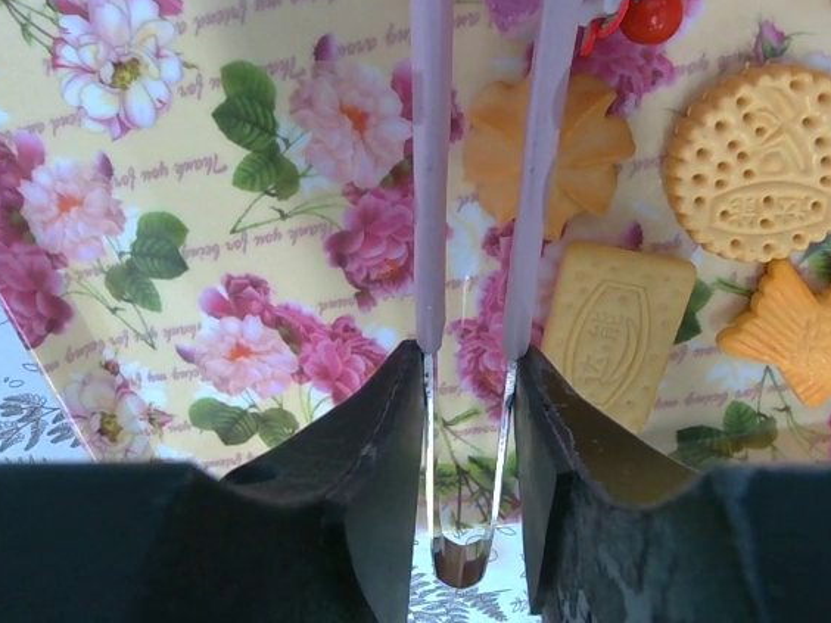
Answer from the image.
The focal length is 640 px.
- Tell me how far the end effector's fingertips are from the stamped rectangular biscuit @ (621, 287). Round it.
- The gap is 2 in.
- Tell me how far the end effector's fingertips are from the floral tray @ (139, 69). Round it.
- The gap is 4 in.
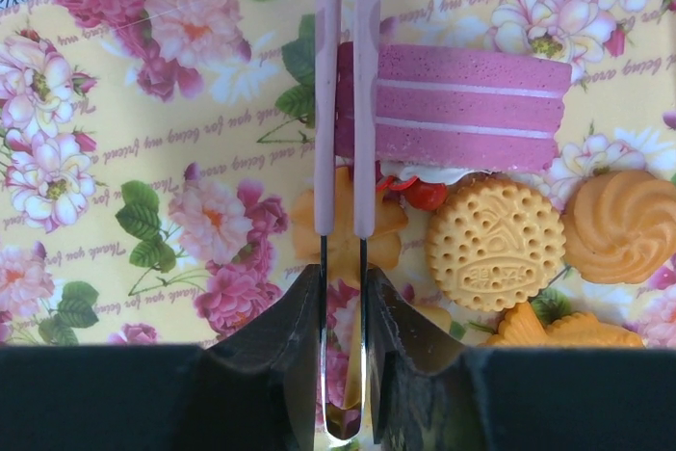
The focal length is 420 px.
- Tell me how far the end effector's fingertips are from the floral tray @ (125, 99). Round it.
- The gap is 4 in.
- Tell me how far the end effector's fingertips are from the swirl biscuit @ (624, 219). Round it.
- The gap is 4 in.
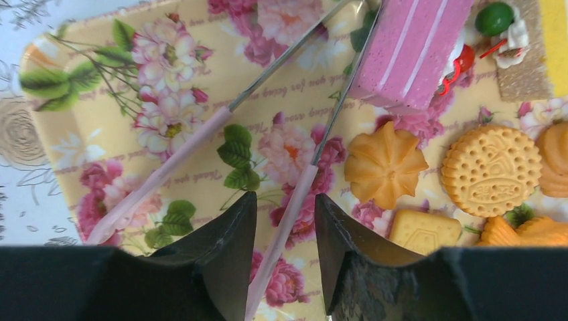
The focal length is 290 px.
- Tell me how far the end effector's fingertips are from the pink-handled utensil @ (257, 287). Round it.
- The gap is 2 in.
